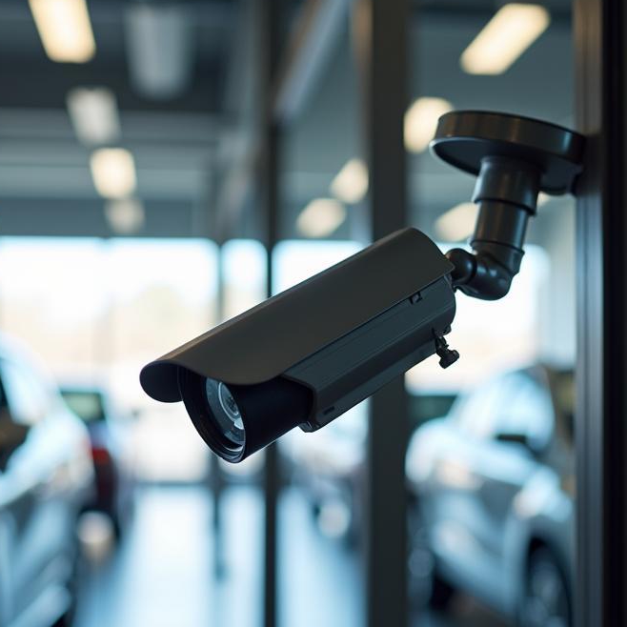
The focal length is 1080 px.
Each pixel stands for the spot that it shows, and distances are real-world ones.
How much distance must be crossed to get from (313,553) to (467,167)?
28.4 feet

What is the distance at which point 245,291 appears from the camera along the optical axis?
1440 cm

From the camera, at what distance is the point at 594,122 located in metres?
1.07

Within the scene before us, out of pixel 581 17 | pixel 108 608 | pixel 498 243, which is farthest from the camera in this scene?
pixel 108 608

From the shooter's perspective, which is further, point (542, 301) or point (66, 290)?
point (66, 290)

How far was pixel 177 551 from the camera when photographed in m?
9.42

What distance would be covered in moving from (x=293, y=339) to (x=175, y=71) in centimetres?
827

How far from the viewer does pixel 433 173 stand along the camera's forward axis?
38.8 feet

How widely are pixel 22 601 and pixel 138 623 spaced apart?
6.82ft

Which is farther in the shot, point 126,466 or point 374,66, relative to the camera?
point 126,466

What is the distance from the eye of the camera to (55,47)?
774 centimetres

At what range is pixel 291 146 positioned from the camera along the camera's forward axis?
16.5 ft

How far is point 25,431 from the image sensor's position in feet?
13.8

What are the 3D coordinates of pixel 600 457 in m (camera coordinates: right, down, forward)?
(0.28, 0.14, 1.06)

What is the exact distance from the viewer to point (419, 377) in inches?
495

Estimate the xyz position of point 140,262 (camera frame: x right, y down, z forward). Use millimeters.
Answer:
(-2600, -762, 16315)

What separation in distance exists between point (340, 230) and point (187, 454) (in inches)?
224

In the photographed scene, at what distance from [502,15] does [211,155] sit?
5.88 meters

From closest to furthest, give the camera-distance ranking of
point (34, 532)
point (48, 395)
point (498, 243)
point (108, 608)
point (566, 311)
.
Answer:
1. point (498, 243)
2. point (34, 532)
3. point (48, 395)
4. point (108, 608)
5. point (566, 311)

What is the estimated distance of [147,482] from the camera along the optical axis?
1576 cm

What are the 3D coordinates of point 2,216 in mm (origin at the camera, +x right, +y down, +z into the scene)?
(-4632, -1435, 16208)

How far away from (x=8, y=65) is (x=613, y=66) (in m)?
9.96

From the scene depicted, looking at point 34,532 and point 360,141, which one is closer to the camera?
point 360,141
